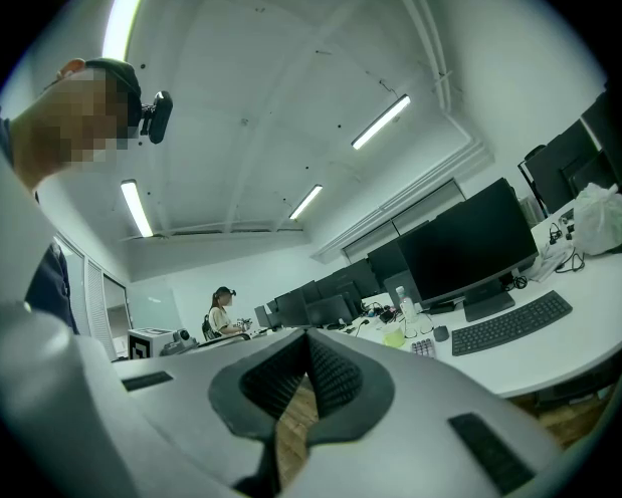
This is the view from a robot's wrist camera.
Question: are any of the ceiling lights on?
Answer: yes, they're lit

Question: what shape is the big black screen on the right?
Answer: rectangular

Question: How far does the point at pixel x=423, y=347 lie from the point of view of this shot? [m]
Answer: 0.42

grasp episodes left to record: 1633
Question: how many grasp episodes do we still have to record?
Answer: 1633 episodes

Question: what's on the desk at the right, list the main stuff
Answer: monitors, keyboard, mouse, white plastic bag, bottle, cables

Question: The spot at x=295, y=160 is how far from the camera? [m]
Answer: 2.77

